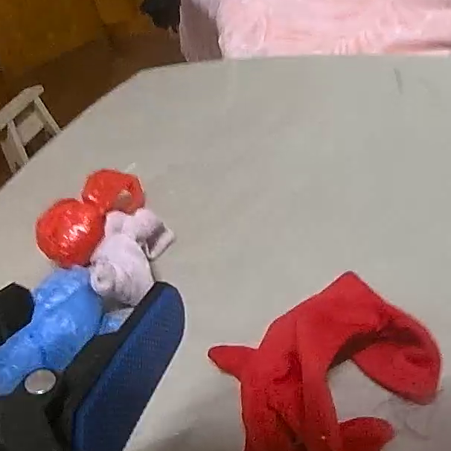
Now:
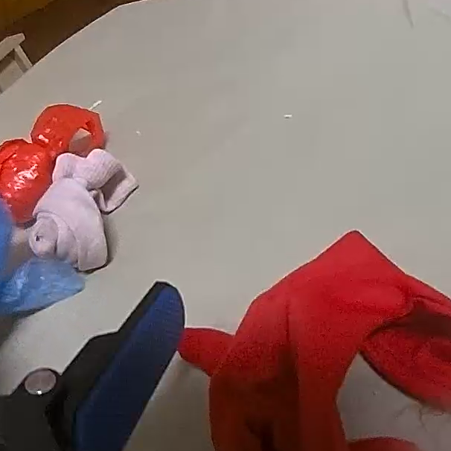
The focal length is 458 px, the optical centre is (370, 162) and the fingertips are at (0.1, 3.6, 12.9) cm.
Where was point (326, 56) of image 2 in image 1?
[329, 127]
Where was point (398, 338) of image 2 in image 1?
[379, 348]
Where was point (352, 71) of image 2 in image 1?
[350, 140]
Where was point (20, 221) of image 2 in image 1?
[78, 266]
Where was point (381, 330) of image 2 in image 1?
[365, 341]
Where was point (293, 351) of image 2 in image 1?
[299, 356]
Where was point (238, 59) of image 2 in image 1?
[255, 131]
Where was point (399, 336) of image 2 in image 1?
[379, 346]
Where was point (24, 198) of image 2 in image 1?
[79, 247]
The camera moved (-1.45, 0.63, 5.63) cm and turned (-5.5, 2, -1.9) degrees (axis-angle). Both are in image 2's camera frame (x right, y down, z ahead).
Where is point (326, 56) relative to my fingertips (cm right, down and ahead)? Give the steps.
Match in image 1: (329, 127)
Lens distortion: too large to triangulate
Estimated depth ~ 30.1 cm
Right of the camera ~ -3.0 cm
Down from the camera ~ -7.1 cm
Offset = (right, down, depth) - fingertips = (-3.0, -7.1, 30.1) - (0.1, 3.6, 12.9) = (-3.1, -10.7, 17.2) cm
Between the fingers? no
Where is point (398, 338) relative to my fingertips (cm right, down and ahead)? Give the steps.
Match in image 1: (379, 348)
Lens distortion: large, but it has little effect on this depth
Without the rotation = (379, 348) rotated by (5.5, -2, 1.9) degrees = (358, 299)
Disparity in x = 358 - 398 = -40 px
Pixels from centre = 358 - 370 = -12 px
Depth = (focal length * move right - pixels from centre * move ahead) / disparity = (458 * (-1.45) - (-12) * 5.63) / (-40) = (-664.1 - (-67.56)) / (-40) = -596.54 / (-40) = 14.9 cm
Right of the camera ~ 0.9 cm
Down from the camera ~ 6.0 cm
Offset = (right, down, depth) - fingertips = (0.9, 6.0, 14.9) - (0.1, 3.6, 12.9) = (0.8, 2.4, 2.0) cm
Between the fingers? no
